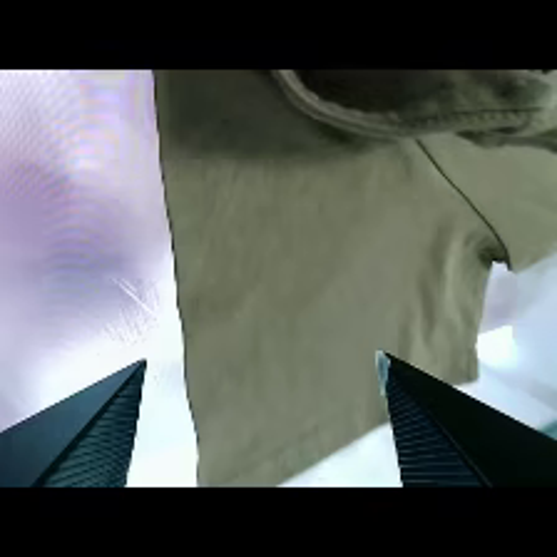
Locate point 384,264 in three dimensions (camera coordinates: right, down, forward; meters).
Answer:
(0.063, -0.012, 0.302)

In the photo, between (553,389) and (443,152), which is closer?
(443,152)

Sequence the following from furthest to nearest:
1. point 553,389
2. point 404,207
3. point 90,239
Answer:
1. point 553,389
2. point 404,207
3. point 90,239

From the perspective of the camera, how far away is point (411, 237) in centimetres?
30.6

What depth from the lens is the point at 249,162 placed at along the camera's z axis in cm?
23.7

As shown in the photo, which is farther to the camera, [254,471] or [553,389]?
[553,389]

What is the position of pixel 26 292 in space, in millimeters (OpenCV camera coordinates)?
(-80, 1, 206)

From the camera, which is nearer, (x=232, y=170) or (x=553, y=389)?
(x=232, y=170)

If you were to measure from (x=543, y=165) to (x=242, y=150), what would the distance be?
21.0 centimetres

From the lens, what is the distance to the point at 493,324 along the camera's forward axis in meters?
0.379

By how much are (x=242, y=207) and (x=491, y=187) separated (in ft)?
0.537

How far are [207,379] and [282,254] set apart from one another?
0.064 metres

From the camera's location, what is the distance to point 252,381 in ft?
0.908

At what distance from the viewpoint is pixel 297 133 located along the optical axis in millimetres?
244

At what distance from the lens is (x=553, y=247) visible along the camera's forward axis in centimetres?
38.5

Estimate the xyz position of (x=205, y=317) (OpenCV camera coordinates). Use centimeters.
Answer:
(-2.3, 1.2, 25.0)

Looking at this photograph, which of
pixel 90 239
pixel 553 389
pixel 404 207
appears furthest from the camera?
pixel 553 389

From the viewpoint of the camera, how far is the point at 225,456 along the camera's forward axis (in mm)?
282

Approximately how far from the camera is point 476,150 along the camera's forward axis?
12.30 inches

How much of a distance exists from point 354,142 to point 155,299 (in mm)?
111

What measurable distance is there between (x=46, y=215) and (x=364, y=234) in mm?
149

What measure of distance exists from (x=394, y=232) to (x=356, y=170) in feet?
0.146

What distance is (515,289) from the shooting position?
382 mm
